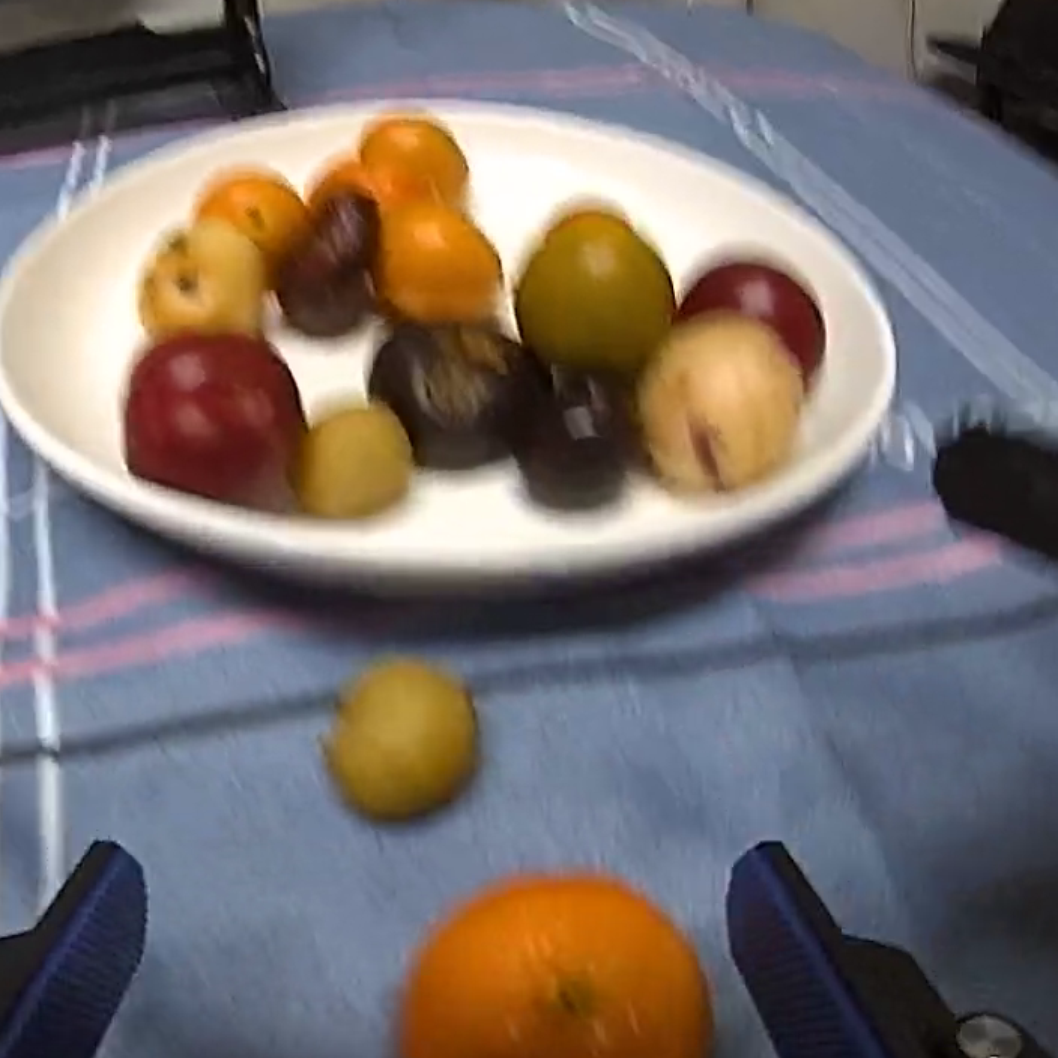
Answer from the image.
[request] In comparison to the white plate near (60,341), how is the yellow-green fruit near (403,741) placed relative to the camera: closer or farther?
[reply] closer
[request] Assuming the white plate near (60,341) stays put, should the yellow-green fruit near (403,741) be carried down or up in the picture to reach it?
[reply] up
[request] In this wrist-camera shot, is the yellow-green fruit near (403,741) to the right or the left of the white plate near (60,341)?
[reply] right
[request] Is the width of the yellow-green fruit near (403,741) too great for fingers that open to 2 inches? Yes or no?
[reply] no
